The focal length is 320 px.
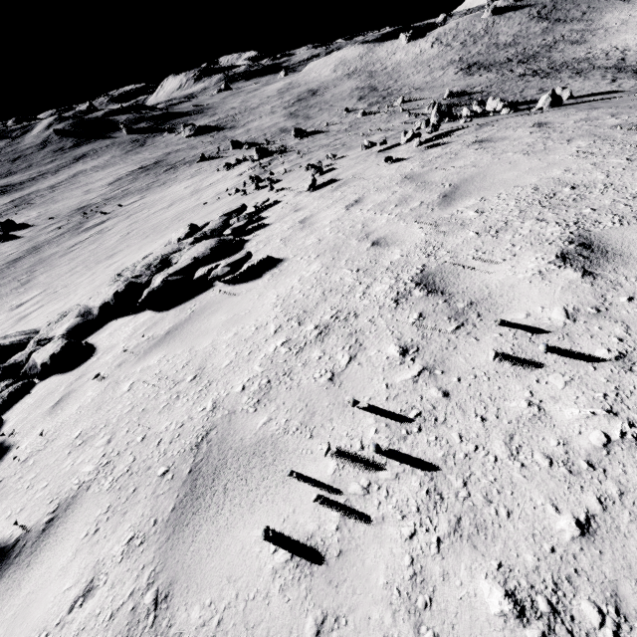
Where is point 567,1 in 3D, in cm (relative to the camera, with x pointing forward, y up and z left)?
(7325, 7291, -5734)

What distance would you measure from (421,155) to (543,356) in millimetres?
7124

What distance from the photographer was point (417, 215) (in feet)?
13.8

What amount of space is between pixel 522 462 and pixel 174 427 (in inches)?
87.0

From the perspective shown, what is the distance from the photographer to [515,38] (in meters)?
67.8

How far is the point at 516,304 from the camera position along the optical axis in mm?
2084

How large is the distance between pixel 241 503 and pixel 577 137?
6.37m

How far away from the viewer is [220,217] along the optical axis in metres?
9.34

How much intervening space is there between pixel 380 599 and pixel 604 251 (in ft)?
8.40

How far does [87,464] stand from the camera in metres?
2.43

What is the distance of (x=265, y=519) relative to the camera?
4.97 ft

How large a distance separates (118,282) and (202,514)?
5.82 m

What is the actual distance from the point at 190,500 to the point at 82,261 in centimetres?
2163

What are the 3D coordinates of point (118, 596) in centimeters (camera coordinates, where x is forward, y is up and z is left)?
(147, -129, 92)

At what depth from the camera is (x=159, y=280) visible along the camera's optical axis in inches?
204

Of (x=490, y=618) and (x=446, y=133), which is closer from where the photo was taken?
(x=490, y=618)

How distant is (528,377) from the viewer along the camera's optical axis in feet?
5.26

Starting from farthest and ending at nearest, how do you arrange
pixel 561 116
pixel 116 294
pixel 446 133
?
pixel 446 133 → pixel 561 116 → pixel 116 294

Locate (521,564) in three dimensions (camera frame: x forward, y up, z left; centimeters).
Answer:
(105, -81, -67)

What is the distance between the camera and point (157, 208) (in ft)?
81.1

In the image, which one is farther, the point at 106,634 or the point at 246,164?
the point at 246,164

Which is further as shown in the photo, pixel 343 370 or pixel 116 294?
pixel 116 294

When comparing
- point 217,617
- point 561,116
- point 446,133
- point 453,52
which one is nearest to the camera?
point 217,617
